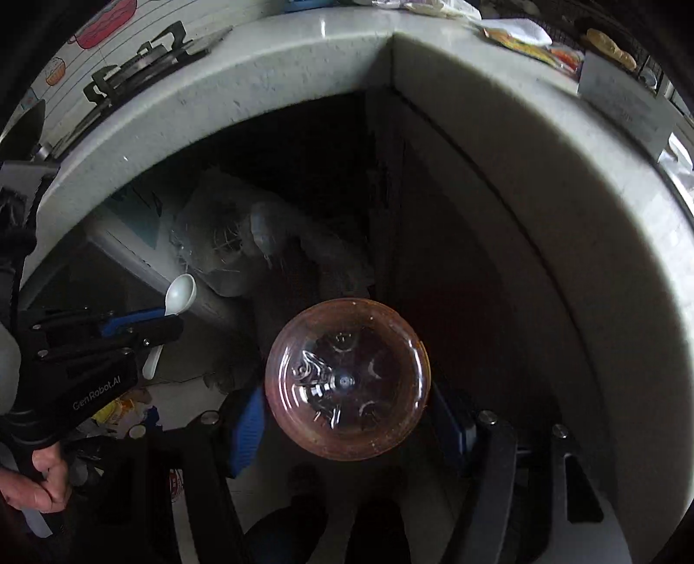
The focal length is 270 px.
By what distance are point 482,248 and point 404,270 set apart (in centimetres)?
22.1

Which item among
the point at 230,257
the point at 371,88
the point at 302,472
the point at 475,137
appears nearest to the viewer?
the point at 475,137

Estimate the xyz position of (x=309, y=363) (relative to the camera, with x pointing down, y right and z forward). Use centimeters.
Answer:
(2.6, -1.5, 9.8)

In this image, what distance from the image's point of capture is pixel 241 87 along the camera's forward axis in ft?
0.389

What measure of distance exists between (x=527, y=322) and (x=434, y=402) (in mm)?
74

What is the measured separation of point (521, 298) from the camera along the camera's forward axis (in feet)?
0.390

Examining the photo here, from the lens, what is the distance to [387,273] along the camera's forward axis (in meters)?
0.456

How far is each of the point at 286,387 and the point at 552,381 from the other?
13.2 centimetres

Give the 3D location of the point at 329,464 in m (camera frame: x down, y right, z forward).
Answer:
(0.504, -0.058, 0.672)

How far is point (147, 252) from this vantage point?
0.920 feet

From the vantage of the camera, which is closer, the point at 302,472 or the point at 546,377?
the point at 546,377

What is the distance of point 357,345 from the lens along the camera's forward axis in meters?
0.101

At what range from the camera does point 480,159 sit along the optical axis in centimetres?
10.7

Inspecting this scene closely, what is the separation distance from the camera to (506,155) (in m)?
0.086

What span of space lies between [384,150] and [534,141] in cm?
20.5

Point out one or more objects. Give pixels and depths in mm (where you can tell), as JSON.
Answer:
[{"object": "spoon", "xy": [181, 293]}, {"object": "gas hob", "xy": [143, 61]}, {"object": "orange label", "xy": [309, 437], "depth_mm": 88}]

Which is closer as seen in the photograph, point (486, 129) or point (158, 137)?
point (486, 129)

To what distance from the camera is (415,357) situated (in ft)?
0.313
